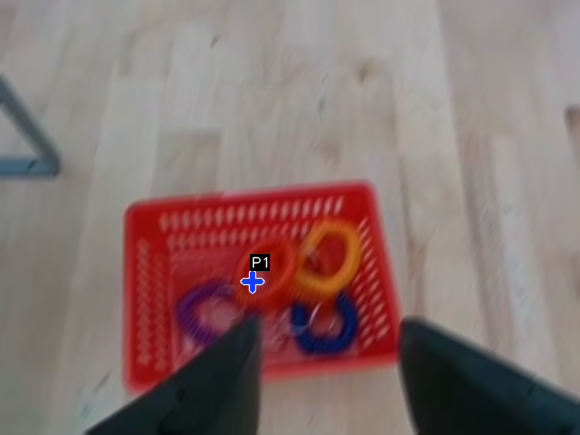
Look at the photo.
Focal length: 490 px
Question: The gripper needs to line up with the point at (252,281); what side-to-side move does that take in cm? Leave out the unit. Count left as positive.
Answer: 3.5

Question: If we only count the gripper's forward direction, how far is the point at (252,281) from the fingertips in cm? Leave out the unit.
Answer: 20.9

